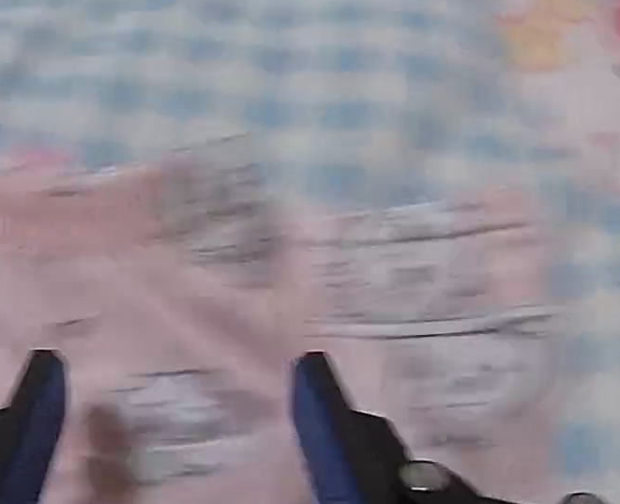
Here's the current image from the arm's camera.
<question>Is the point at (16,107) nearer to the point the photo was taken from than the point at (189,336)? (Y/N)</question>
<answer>N</answer>
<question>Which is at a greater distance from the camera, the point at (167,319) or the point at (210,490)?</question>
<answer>The point at (167,319) is the farther one.</answer>
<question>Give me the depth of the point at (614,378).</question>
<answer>Approximately 15.3 cm.</answer>
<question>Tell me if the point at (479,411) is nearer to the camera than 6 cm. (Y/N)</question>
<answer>N</answer>
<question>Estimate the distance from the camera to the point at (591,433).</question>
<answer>14.5 cm, roughly.</answer>
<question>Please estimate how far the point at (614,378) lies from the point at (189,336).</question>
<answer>My estimate is 12.7 cm.</answer>
